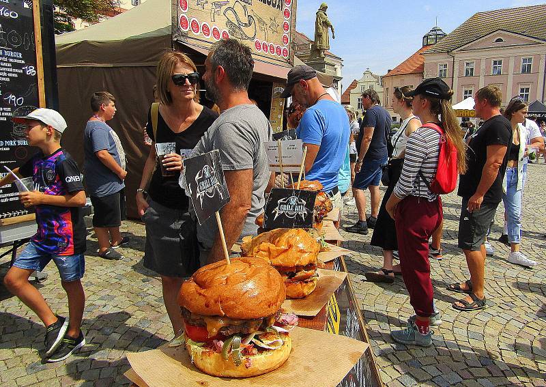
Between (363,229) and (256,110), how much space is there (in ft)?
16.8

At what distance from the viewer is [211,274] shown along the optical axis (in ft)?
4.75

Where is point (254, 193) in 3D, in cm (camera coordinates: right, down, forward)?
(-11, 0, 226)

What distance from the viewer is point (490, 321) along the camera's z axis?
3857mm

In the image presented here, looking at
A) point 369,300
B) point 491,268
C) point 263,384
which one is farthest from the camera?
point 491,268

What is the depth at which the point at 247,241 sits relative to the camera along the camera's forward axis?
2113 mm

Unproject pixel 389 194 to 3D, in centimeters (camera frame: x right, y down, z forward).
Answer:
(160, 2, 518)

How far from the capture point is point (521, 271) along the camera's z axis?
203 inches

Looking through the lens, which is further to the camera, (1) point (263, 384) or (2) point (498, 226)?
(2) point (498, 226)

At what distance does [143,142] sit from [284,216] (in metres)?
5.45

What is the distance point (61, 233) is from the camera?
9.99 feet

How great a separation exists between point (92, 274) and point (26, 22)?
3027mm

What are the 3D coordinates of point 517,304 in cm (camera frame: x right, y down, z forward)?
(275, 125, 423)

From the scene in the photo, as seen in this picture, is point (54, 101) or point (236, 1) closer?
point (54, 101)

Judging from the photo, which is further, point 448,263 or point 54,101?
point 448,263

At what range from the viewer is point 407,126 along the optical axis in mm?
4398

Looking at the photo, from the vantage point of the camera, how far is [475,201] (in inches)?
161

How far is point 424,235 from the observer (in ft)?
10.7

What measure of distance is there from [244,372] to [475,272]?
3583 millimetres

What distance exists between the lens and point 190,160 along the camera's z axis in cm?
165

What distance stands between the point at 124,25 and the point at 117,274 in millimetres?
5471

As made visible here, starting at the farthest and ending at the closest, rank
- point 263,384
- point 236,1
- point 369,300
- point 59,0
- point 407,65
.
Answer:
1. point 407,65
2. point 59,0
3. point 236,1
4. point 369,300
5. point 263,384

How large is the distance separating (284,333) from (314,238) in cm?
90
